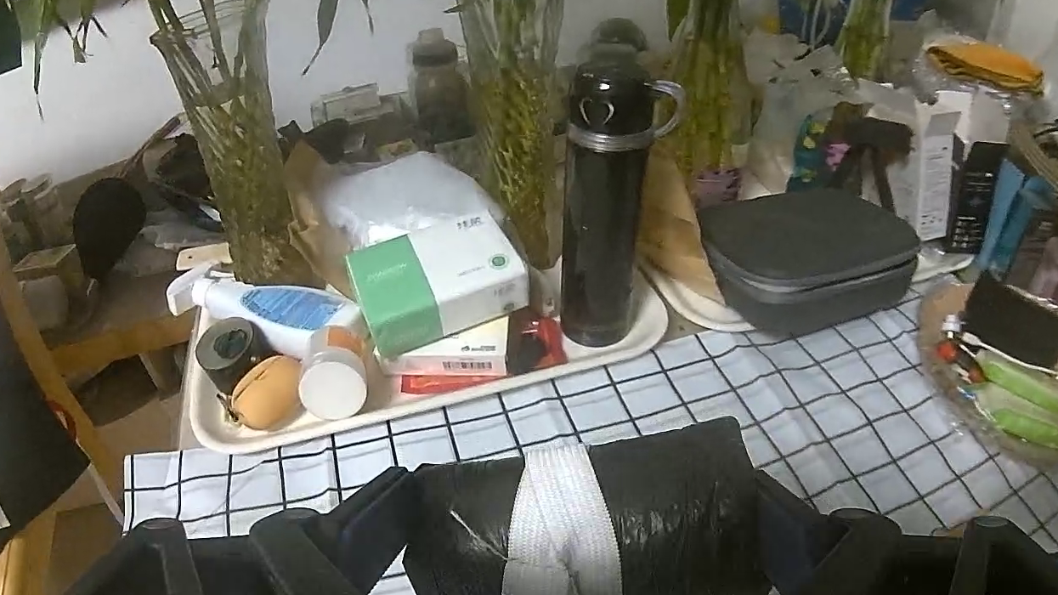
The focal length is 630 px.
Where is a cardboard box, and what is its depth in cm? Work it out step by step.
Position in the image: (443, 280)
Edge pixels: (362, 309), (514, 252)
Span in pixels = √((514 − 362)² + (309 − 252)²) = 162 px
Physical span ≈ 13.0 cm
Depth = focal length × physical span / span in pixels = 630 × 13.0 / 162 = 50.6 cm
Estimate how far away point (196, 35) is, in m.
0.401
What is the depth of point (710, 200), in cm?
68.5
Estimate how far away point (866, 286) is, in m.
0.541
